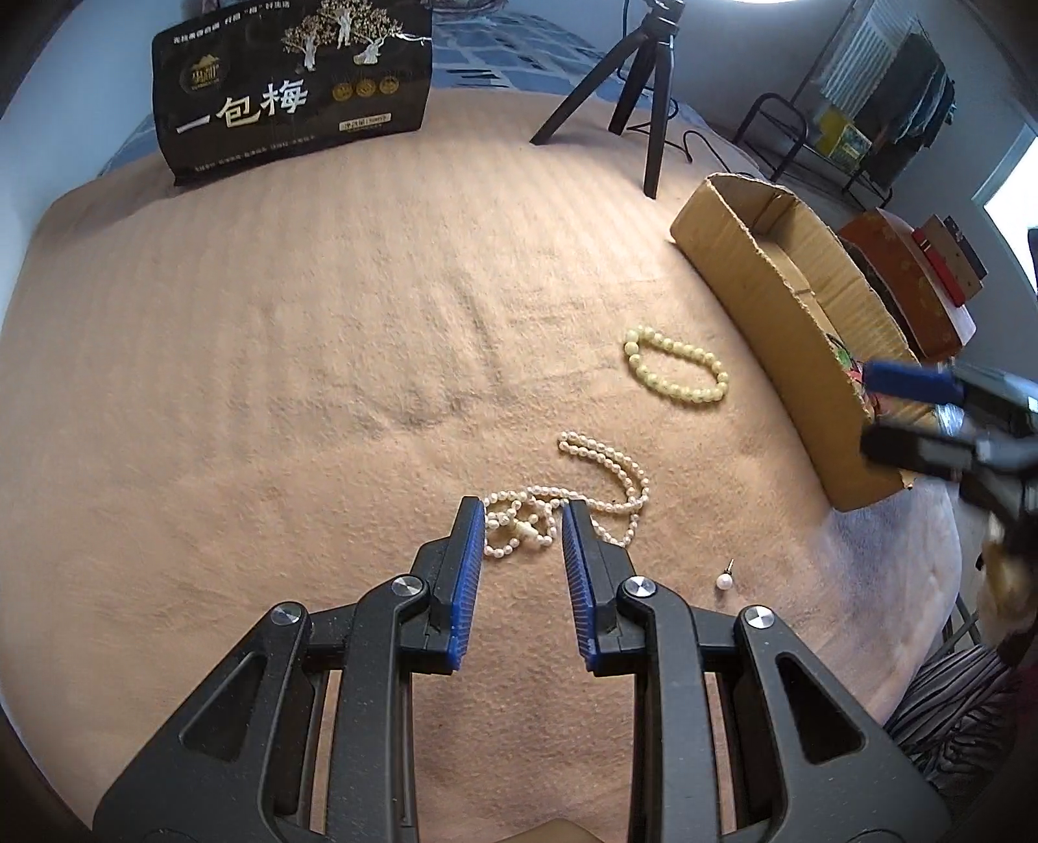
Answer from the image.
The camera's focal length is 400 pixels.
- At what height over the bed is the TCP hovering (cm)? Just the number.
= 3.8
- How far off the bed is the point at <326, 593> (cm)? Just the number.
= 0.0
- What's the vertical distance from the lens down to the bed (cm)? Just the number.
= 16.7
